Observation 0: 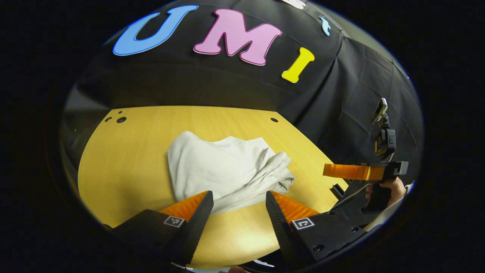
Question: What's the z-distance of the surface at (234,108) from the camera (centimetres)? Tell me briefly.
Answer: I'd say 68.6 cm.

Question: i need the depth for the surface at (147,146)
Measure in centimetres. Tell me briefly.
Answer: About 28.1 cm.

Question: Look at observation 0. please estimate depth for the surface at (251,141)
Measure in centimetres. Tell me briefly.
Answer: Roughly 45.6 cm from the viewpoint.

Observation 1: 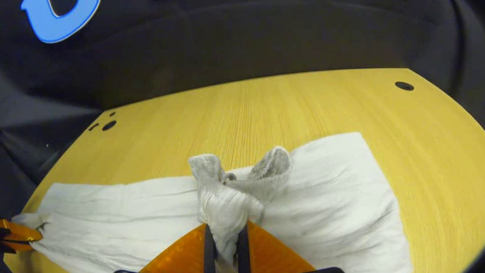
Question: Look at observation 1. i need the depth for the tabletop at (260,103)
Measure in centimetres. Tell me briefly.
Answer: 44.5 cm from the camera.

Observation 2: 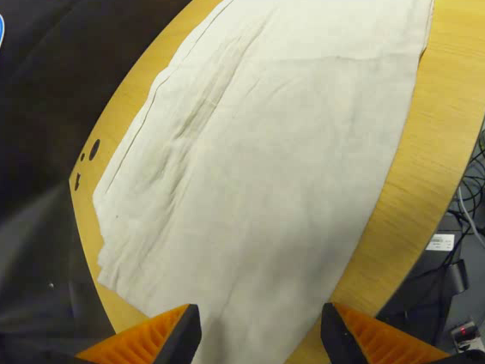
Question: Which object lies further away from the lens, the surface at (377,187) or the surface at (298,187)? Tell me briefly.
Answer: The surface at (298,187), it's more distant.

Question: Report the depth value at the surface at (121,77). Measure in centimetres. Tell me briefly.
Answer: About 64.2 cm from the camera.

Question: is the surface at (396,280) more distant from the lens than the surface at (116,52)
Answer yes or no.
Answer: No

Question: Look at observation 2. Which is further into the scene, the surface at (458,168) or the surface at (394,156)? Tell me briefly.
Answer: Probably the surface at (394,156).

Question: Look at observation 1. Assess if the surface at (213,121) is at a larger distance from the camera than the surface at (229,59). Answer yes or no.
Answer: No

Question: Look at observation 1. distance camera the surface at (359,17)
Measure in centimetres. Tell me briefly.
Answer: It's 38.7 cm away.

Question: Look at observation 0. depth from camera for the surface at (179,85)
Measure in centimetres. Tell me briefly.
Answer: 41.1 cm, roughly.

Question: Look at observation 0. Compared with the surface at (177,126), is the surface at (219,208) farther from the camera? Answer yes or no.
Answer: No

